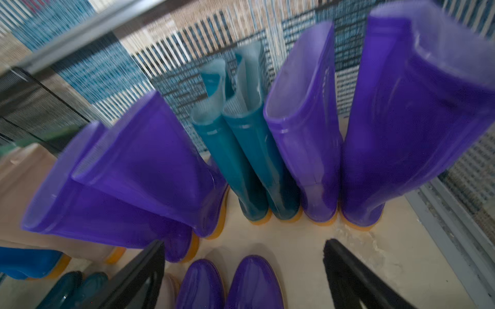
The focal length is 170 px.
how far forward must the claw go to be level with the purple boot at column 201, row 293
10.2 cm
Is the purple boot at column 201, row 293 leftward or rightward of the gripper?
Left
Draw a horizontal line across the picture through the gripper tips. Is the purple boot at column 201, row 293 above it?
No
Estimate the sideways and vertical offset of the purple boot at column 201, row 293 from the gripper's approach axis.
Left: 7.4 cm; down: 24.3 cm
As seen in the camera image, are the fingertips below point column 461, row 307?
No
